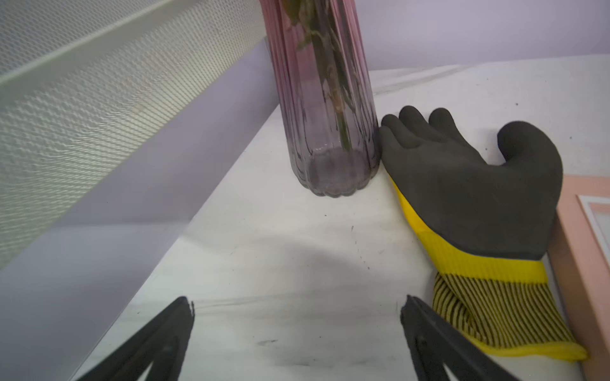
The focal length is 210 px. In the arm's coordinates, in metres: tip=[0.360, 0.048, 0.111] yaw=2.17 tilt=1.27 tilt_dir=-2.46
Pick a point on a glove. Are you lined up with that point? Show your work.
Glove: pixel (462, 184)
Where the gripper would land if lowered straight down: (334, 351)
Offset right in the picture ≈ 0.128 m
Offset up in the picture ≈ 0.103 m
Picture right, in the arm's axes = (cos(yaw), sin(yaw)) = (cos(2.17), sin(2.17)) = (-0.564, 0.826)
Picture up, in the arm's axes = (-sin(yaw), cos(yaw)) = (-0.826, -0.564)
Move = offset right * picture right + offset up * picture up = 0.128 * (-0.564, 0.826) + 0.103 * (-0.826, -0.564) = (-0.157, 0.048) m
Goal = tip + move = (0.360, 0.048) + (-0.157, 0.048) = (0.203, 0.096) m
Length of the move = sqrt((-0.157)^2 + 0.048^2) = 0.164 m
Lined up (within 0.02 m)? 0.164 >= 0.02, so no
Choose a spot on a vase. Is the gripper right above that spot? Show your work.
Vase: pixel (330, 132)
Where the gripper would land if lowered straight down: (334, 351)
Offset right in the picture ≈ 0.024 m
Offset up in the picture ≈ 0.156 m
Picture right, in the arm's axes = (cos(yaw), sin(yaw)) = (cos(2.17), sin(2.17)) = (-0.564, 0.826)
Picture up, in the arm's axes = (-sin(yaw), cos(yaw)) = (-0.826, -0.564)
Move = offset right * picture right + offset up * picture up = 0.024 * (-0.564, 0.826) + 0.156 * (-0.826, -0.564) = (-0.142, -0.068) m
Goal = tip + move = (0.360, 0.048) + (-0.142, -0.068) = (0.218, -0.020) m
Length of the move = sqrt((-0.142)^2 + (-0.068)^2) = 0.157 m
Lined up (within 0.02 m)? 0.157 >= 0.02, so no
